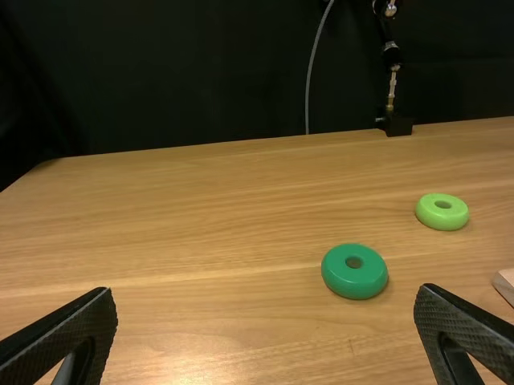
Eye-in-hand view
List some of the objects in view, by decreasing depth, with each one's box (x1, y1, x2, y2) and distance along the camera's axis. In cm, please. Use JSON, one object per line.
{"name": "light green ring", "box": [415, 193, 470, 231], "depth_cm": 33.4}
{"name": "dark green ring", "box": [321, 244, 388, 299], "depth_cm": 27.1}

